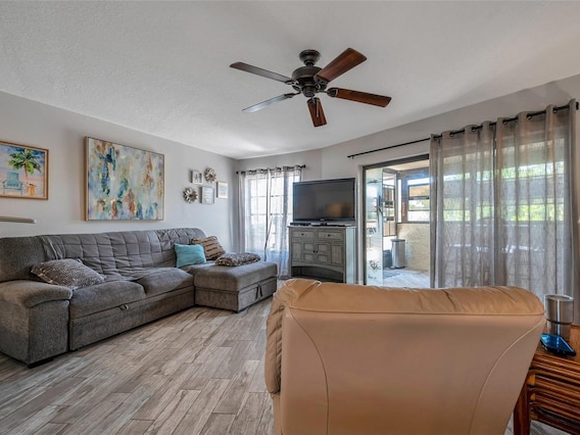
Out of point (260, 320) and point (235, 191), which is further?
point (235, 191)

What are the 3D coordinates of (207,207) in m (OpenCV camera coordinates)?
(-1.58, -0.18, 5.03)

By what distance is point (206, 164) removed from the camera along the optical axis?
4.99 metres

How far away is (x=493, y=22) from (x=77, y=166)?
4.22 meters

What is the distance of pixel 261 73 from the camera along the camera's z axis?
184 cm

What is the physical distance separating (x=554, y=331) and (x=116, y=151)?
4.47 m

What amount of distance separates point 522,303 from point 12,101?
422 cm

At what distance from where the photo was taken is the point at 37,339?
79.6 inches

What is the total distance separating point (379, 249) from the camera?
14.0ft

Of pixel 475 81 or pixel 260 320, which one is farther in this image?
pixel 260 320

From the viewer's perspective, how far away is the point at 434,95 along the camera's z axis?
8.88 feet

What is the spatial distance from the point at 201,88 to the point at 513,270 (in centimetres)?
351

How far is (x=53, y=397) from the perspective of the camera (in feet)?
5.60

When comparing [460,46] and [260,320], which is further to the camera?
[260,320]

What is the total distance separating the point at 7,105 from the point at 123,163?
3.88 ft

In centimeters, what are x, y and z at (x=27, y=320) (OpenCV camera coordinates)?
(-201, 79, 200)

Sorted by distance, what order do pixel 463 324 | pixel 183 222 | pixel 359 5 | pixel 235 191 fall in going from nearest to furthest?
pixel 463 324
pixel 359 5
pixel 183 222
pixel 235 191

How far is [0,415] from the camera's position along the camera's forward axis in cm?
156

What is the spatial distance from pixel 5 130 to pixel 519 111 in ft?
16.9

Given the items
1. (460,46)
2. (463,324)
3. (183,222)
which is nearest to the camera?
(463,324)

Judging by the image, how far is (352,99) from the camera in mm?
2235

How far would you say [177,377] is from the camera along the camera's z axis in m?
1.94

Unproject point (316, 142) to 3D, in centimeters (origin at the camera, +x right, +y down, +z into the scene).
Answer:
(44, -127, 445)
